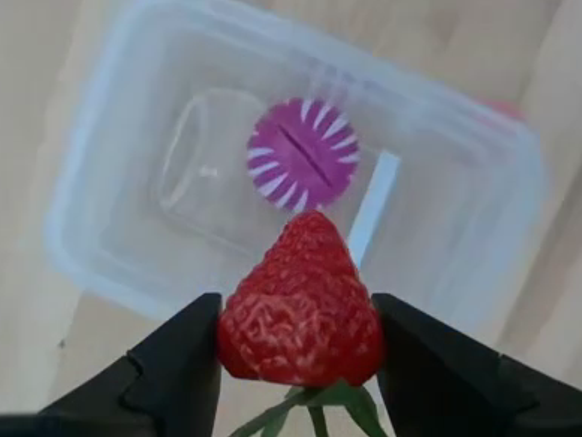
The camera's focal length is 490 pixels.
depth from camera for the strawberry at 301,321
8.4 centimeters
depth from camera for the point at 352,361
8.5 centimeters
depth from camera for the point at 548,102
27.2 centimeters
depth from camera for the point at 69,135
26.0 centimeters
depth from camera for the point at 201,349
7.8 centimeters
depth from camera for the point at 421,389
8.2 centimeters
